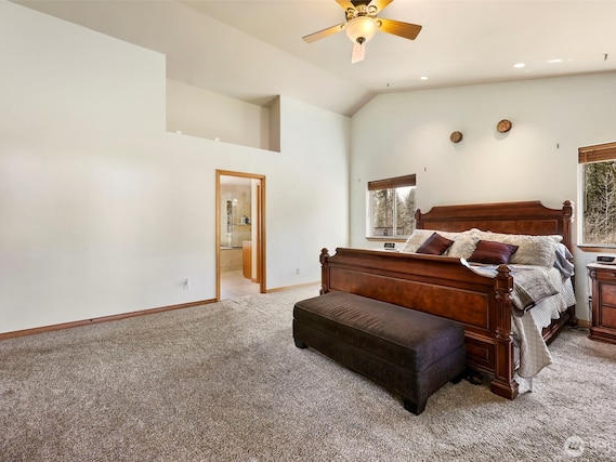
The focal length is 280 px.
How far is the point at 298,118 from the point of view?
214 inches

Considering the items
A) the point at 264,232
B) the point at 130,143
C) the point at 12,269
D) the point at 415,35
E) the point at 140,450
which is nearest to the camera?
the point at 140,450

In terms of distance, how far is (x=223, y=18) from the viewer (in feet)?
11.3

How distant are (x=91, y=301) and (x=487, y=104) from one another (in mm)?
5929

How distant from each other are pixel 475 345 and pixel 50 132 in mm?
4778

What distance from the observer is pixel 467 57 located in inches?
130

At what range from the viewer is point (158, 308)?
159 inches

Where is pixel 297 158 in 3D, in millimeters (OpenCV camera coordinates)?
(-192, -1391, 5455)

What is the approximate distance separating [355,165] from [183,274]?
401cm

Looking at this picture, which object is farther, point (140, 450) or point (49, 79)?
point (49, 79)

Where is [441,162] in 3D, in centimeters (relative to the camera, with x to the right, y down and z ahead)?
(220, -112, 459)

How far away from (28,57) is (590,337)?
674 cm

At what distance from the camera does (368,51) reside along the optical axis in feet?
11.7

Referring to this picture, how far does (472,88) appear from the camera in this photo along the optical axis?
4.17 meters

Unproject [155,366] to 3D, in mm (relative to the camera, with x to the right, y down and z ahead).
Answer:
(-1305, 1163, 2493)

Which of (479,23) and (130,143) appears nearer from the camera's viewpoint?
(479,23)

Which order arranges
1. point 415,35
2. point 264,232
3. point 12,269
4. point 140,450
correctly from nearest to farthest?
point 140,450
point 415,35
point 12,269
point 264,232

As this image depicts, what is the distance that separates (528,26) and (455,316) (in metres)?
2.68

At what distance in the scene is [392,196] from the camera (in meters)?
5.52

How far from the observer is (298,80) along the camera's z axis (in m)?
4.87

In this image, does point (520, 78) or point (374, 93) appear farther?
point (374, 93)

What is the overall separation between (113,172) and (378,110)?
4.58 meters

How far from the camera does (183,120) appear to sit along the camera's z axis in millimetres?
4686
